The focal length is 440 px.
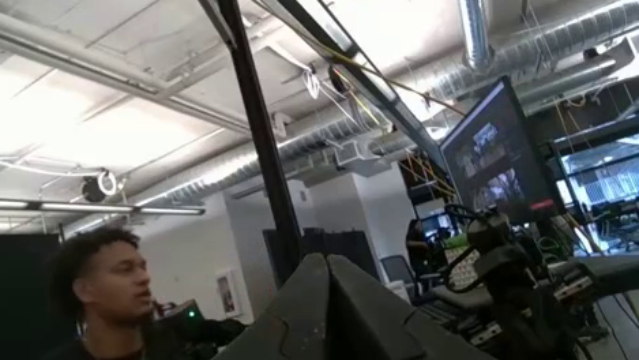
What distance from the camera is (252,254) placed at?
4434mm

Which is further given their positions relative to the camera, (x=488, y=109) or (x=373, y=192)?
(x=373, y=192)

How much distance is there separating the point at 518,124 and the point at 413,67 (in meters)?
2.869

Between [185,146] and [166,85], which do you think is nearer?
[166,85]

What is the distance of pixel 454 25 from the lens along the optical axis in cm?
344.7

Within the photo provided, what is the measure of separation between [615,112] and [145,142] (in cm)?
451.6

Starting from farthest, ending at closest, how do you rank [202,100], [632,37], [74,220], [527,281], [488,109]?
1. [74,220]
2. [632,37]
3. [202,100]
4. [488,109]
5. [527,281]

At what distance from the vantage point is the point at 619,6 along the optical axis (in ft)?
11.103

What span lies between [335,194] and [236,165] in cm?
108.2

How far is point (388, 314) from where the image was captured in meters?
0.073

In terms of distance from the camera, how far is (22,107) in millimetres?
2892

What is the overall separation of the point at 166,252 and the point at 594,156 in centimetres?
438.8

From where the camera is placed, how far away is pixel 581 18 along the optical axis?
3405 mm

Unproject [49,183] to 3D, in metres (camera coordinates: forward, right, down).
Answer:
(3.893, -2.487, 0.030)

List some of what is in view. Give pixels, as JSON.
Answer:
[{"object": "person", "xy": [108, 293]}]

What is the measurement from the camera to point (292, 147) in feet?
13.443

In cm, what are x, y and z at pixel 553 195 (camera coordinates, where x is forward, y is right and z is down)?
(96.9, 49.5, 3.4)

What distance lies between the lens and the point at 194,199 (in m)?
4.470
